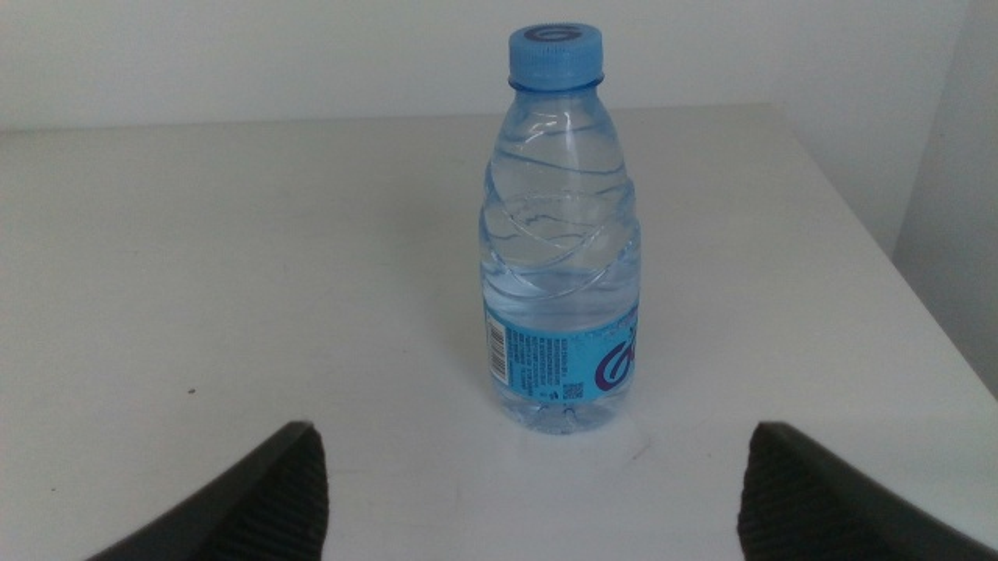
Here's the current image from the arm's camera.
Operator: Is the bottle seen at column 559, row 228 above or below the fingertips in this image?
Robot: above
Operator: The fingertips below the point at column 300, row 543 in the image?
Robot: no
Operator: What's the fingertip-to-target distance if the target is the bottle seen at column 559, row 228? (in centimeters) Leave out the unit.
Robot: 14.1
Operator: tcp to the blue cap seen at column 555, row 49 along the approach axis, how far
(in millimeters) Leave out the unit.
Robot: 133
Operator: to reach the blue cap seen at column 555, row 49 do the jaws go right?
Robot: yes
